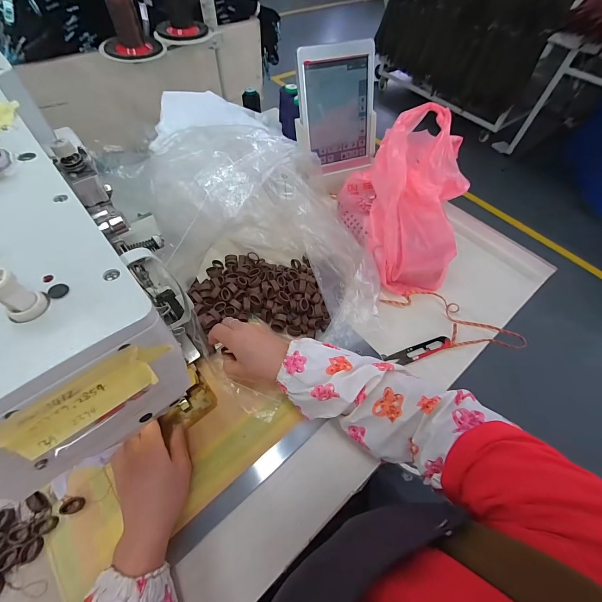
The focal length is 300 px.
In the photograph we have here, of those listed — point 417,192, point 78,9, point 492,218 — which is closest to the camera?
point 417,192

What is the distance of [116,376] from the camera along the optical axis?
188 millimetres

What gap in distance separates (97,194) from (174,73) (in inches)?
26.55

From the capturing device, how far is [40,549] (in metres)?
0.31

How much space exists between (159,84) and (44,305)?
86.8 centimetres

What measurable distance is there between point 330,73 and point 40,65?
2.120 feet

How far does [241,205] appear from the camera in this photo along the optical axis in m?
0.40

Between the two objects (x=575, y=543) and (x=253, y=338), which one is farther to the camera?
(x=253, y=338)

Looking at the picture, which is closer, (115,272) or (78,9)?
(115,272)

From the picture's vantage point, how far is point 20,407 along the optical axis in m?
0.16

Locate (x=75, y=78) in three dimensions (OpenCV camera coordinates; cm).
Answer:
(-52.5, -51.8, 69.4)

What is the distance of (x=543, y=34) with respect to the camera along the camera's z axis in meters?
1.78

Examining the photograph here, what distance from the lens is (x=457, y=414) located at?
0.29 meters

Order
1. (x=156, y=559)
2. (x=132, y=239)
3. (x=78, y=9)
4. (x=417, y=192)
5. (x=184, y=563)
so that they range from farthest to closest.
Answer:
(x=78, y=9)
(x=132, y=239)
(x=417, y=192)
(x=184, y=563)
(x=156, y=559)

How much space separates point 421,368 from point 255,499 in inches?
10.91

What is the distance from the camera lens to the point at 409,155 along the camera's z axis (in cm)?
54.1

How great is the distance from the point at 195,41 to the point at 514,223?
79.00 inches

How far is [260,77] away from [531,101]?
6.753 ft

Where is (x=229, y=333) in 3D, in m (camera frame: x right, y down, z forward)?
(-0.088, 0.040, 0.367)

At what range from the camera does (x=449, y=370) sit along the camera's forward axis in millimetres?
441

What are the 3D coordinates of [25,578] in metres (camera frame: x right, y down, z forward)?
(-0.272, 0.273, 0.294)

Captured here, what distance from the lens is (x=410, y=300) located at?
498 mm

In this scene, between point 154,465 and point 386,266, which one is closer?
point 154,465
